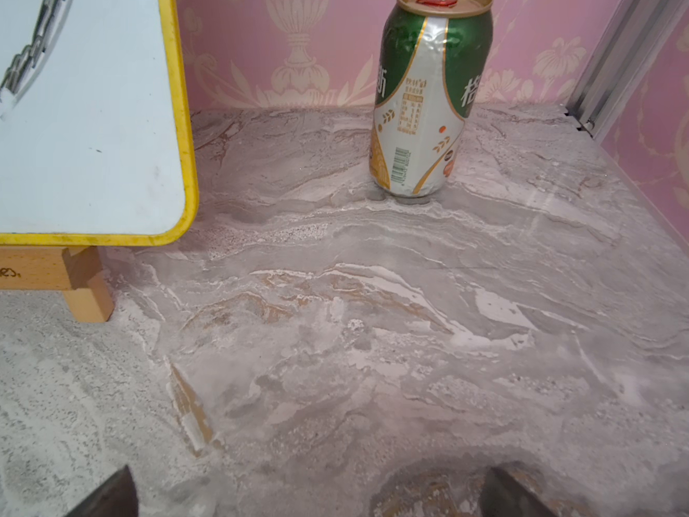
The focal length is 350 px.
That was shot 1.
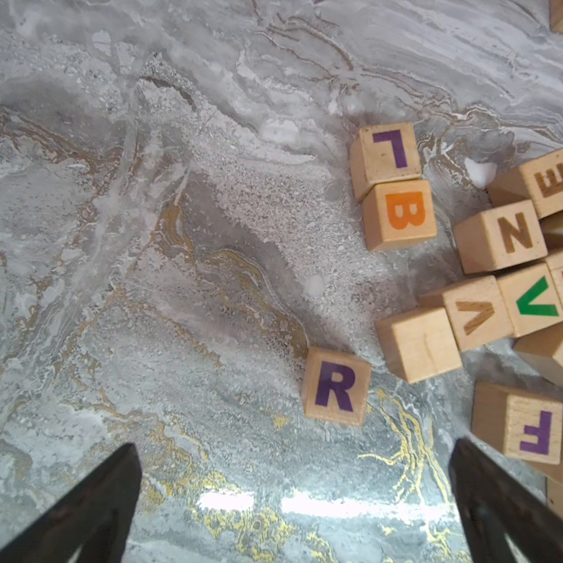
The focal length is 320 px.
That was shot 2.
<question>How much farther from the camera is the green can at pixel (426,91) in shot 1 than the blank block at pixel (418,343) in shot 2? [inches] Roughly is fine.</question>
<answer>2 inches.</answer>
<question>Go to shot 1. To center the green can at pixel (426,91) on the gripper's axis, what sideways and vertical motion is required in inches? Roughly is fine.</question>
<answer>Right 3 inches, then up 4 inches.</answer>
